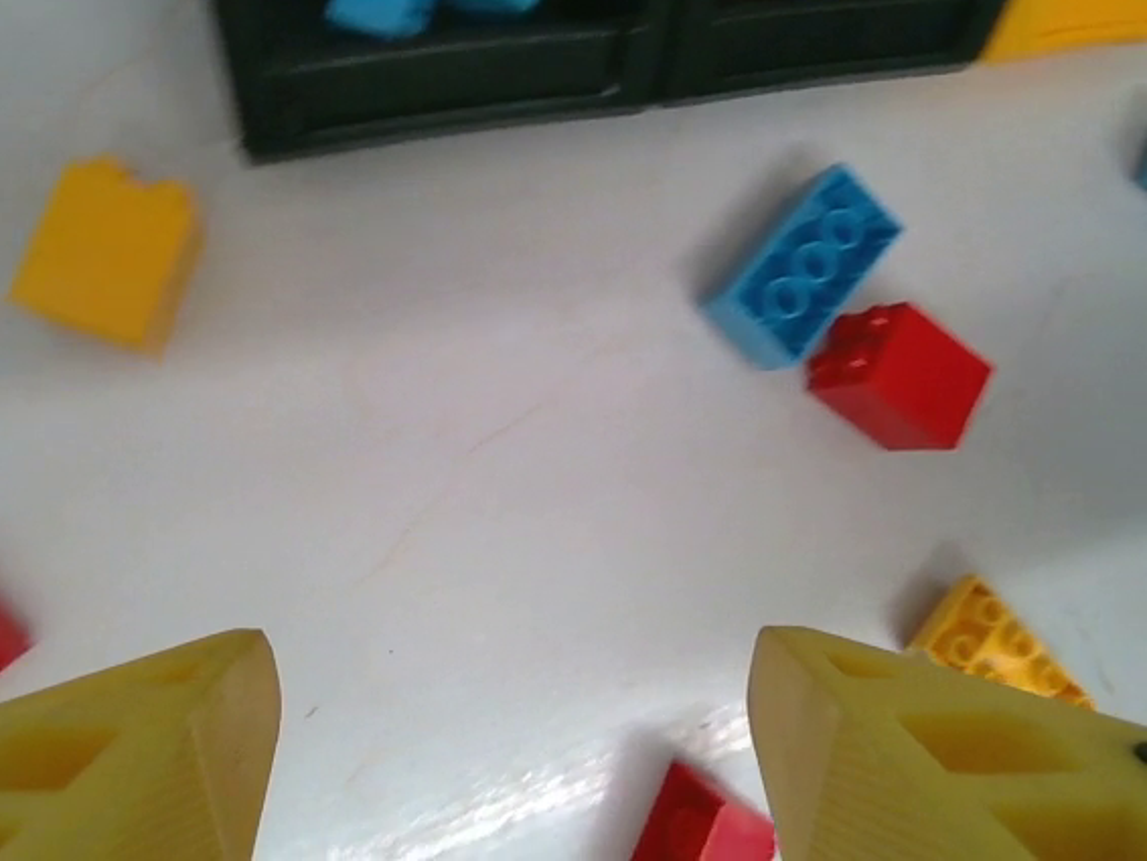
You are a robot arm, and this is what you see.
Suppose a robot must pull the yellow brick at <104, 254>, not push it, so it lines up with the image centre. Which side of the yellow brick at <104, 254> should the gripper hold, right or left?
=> Right.
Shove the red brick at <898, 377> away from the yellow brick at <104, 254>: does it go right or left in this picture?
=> Right.
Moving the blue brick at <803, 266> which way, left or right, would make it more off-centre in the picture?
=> Right.
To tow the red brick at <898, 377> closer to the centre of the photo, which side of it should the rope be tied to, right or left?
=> Left.
